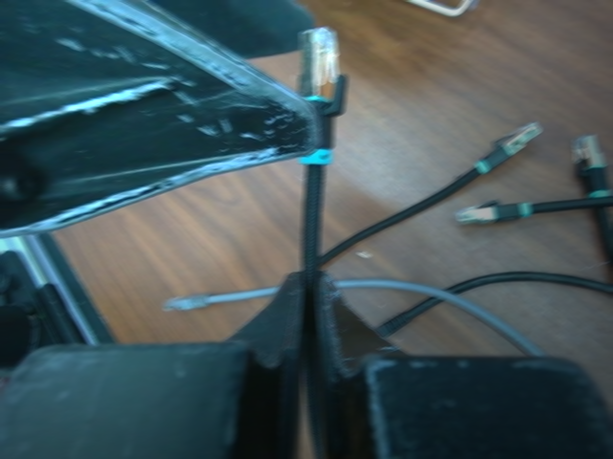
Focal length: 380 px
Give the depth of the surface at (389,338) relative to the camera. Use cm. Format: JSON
{"value_cm": 27.2}

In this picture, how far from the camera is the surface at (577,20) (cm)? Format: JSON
{"value_cm": 26.2}

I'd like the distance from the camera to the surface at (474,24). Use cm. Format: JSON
{"value_cm": 28.7}

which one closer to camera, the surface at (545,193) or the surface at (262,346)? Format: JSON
{"value": "surface at (262,346)"}

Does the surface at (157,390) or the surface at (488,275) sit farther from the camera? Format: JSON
{"value": "surface at (488,275)"}

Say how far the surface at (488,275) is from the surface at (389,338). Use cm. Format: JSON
{"value_cm": 8.1}

